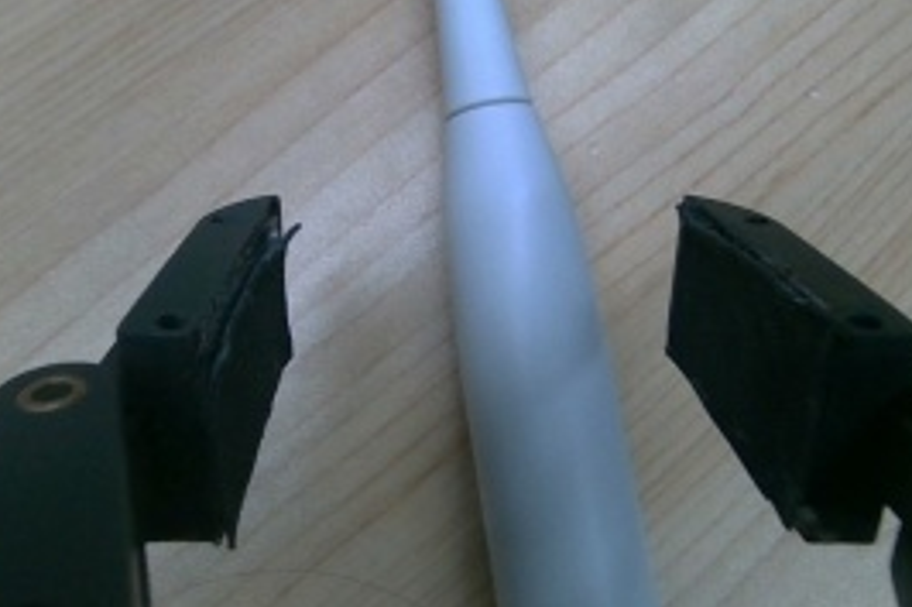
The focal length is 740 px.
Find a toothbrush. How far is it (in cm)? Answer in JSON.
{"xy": [550, 444], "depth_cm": 12.0}
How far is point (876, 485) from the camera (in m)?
0.073
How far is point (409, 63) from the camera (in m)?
0.147
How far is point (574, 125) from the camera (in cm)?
14.4
